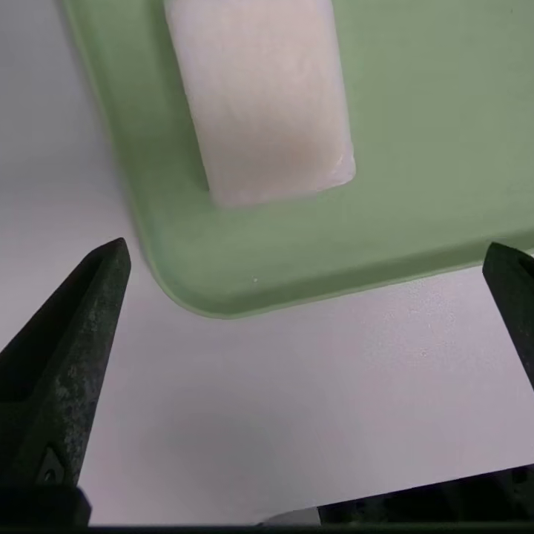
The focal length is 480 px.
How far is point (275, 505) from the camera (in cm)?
28.5
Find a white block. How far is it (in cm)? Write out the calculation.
Pixel: (261, 96)
Endpoints: (188, 105), (343, 83)
Apparent span = sqrt((343 - 188)^2 + (105 - 83)^2) = 157 px
Actual span ≈ 5.9 cm
Depth = focal length * actual span / apparent span = 480 * 5.9 / 157 = 18.0 cm
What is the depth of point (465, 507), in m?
0.29
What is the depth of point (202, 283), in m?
0.23
